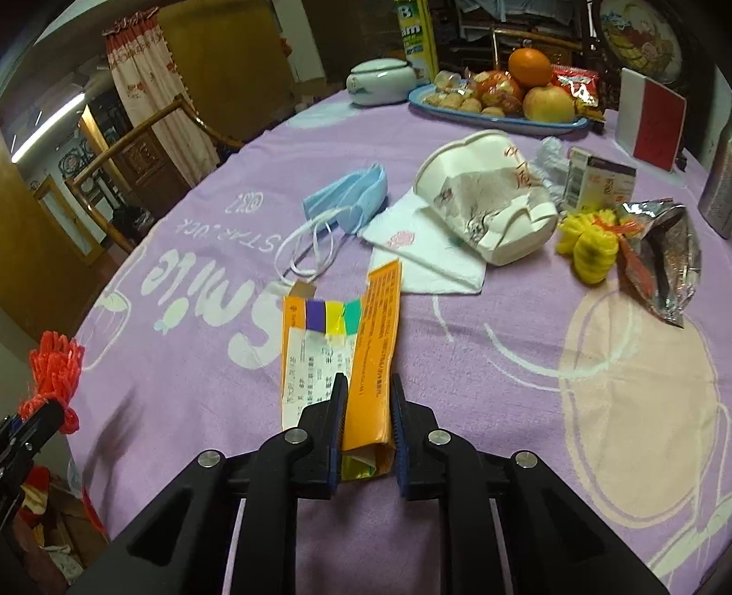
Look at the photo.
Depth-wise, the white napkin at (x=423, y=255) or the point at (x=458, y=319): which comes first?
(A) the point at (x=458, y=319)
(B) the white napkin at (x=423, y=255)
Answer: A
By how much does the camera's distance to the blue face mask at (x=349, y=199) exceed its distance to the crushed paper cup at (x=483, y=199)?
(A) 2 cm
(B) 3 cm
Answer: B
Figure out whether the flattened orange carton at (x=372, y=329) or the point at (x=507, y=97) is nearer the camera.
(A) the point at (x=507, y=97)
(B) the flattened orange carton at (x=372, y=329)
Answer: B
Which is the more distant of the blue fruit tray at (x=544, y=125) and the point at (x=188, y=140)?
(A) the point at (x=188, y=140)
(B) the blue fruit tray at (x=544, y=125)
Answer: A
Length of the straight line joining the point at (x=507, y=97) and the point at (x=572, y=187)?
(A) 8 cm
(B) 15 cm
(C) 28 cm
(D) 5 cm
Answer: C
